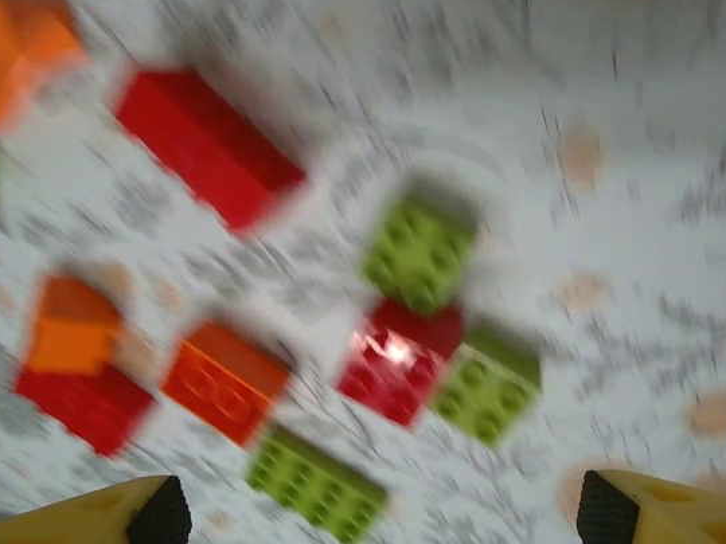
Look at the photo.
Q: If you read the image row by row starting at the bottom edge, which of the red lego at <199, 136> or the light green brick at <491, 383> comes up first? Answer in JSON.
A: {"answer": "the light green brick"}
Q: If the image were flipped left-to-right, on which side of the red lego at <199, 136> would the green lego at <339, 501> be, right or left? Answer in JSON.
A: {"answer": "left"}
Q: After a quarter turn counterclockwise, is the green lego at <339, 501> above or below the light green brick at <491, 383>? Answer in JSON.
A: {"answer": "below"}
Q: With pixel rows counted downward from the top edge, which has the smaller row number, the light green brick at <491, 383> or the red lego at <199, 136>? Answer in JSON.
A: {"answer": "the red lego"}
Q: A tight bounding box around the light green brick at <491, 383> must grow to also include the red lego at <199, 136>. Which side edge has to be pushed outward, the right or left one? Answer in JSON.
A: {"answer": "left"}
